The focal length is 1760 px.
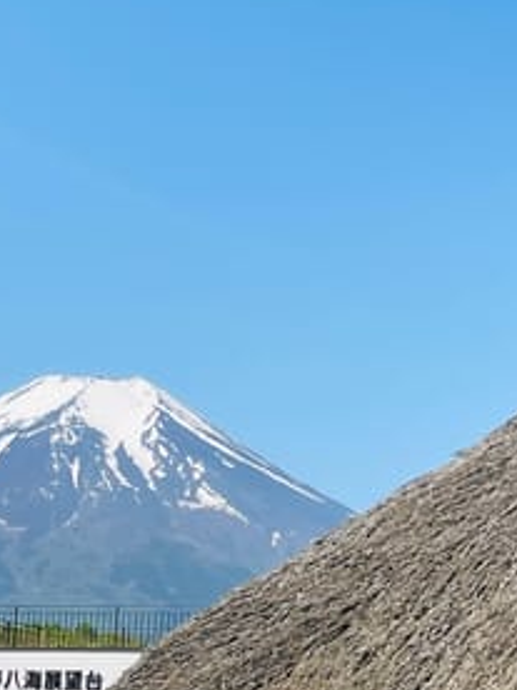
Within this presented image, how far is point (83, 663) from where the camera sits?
96.5 ft

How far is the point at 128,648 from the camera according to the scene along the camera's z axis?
30.0 m

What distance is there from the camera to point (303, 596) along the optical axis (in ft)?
37.2

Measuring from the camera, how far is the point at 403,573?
1096 cm

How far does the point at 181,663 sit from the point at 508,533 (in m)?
2.26

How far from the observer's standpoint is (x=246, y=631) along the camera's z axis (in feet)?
36.9

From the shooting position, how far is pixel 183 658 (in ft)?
37.2

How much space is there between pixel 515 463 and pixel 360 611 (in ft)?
5.56

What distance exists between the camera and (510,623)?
9.91 meters

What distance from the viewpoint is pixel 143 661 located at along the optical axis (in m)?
11.6

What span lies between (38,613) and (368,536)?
23120 mm

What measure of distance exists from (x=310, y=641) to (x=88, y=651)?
63.3 feet

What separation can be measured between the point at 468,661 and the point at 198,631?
2475 millimetres

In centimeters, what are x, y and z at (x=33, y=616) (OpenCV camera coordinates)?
(-442, 532, 3467)

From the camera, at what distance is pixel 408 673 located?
9937 millimetres

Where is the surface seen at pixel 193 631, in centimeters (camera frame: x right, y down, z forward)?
(-43, 190, 1173)

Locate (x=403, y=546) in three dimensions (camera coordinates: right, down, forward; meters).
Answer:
(0.93, 1.29, 11.32)
